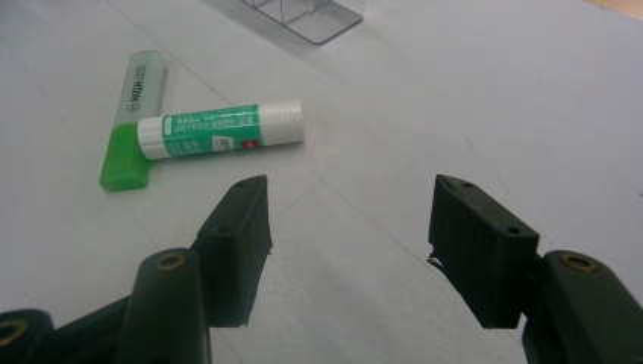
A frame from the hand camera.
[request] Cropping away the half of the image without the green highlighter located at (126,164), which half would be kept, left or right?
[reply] Left
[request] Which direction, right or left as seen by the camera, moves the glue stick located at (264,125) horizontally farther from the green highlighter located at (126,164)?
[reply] Right
